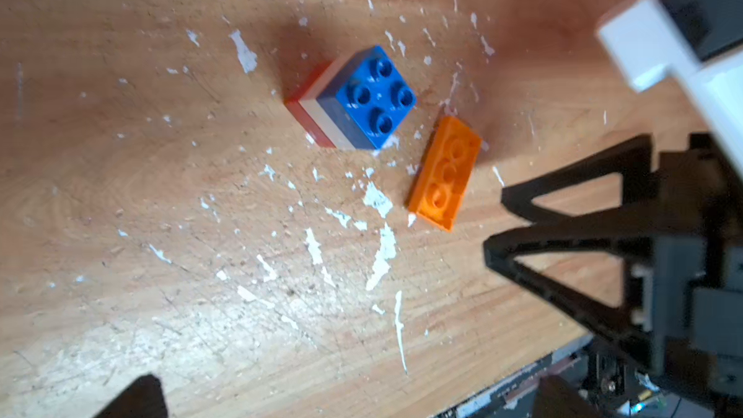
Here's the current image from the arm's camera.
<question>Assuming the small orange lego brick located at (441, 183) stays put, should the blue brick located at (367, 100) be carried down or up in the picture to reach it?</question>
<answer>Down</answer>
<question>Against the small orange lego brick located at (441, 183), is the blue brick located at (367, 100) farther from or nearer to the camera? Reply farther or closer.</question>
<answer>Closer</answer>
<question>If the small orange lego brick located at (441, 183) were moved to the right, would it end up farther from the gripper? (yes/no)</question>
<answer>Yes</answer>
